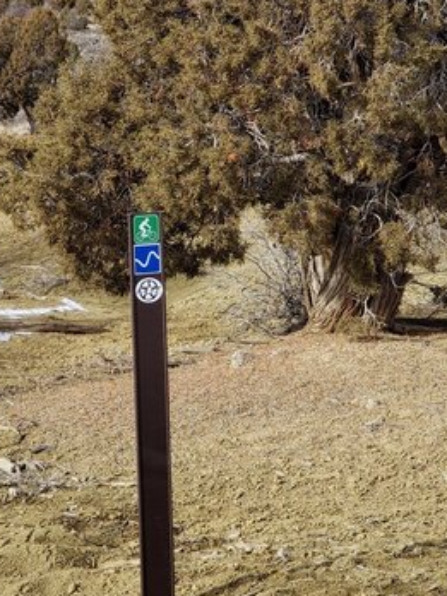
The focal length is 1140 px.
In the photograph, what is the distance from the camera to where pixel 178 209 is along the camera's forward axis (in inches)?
390

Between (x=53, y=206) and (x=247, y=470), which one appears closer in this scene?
(x=247, y=470)

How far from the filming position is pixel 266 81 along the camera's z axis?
949cm

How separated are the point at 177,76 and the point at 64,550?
558cm

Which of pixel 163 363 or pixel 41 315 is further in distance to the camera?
pixel 41 315

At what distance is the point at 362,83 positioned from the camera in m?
9.34

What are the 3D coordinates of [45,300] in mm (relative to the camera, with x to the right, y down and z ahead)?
(-2868, 40, 18318)

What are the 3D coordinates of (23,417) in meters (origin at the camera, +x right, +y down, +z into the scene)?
(-1.55, 0.92, 8.77)

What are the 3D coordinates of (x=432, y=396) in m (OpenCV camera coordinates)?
(1.49, 0.71, 8.24)

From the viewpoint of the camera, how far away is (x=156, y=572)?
14.7ft

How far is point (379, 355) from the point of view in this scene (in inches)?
370

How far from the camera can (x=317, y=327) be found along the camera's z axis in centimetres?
1082

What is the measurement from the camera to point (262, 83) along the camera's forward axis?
9476mm

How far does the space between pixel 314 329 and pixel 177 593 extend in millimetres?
6154

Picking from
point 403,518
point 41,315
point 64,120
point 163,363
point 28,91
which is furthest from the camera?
point 28,91

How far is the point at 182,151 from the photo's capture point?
9578 millimetres

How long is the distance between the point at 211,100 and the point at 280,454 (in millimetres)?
3559

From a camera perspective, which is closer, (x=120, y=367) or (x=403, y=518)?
(x=403, y=518)

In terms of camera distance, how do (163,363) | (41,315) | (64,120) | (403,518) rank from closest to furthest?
(163,363), (403,518), (64,120), (41,315)

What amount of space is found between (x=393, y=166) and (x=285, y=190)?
1.01m

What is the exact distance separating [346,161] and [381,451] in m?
3.07

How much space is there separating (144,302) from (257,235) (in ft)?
27.1

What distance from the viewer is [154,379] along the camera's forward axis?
4.33 m
